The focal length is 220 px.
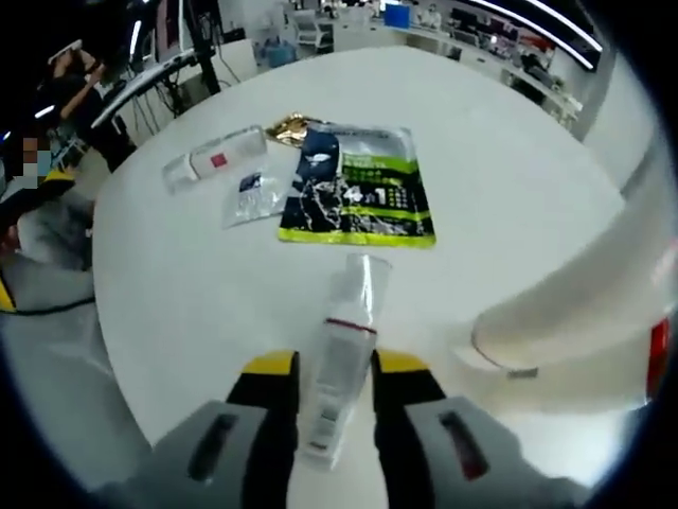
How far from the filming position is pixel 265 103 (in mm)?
279

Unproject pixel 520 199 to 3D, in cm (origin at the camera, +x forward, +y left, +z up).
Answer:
(18.0, -20.5, 5.9)

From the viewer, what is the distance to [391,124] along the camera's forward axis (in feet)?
0.764

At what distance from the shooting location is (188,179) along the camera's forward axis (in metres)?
0.192

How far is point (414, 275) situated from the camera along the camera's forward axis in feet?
0.478

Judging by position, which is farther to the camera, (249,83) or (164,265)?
(249,83)

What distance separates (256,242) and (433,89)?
41.8cm

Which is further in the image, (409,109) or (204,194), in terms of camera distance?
(409,109)

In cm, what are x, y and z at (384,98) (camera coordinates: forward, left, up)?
(27.3, -7.1, 23.6)

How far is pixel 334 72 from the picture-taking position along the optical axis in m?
0.345

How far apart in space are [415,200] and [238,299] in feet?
0.509

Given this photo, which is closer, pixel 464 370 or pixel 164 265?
pixel 464 370

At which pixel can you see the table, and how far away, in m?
[191, 308], 0.137 m

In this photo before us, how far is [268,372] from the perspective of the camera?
0.082 meters

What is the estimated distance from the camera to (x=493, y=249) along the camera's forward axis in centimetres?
15.3

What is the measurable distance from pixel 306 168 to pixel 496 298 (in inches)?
7.67

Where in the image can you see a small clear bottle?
(341,355)

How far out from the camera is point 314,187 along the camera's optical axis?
7.09 inches

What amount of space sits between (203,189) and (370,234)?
0.567 ft
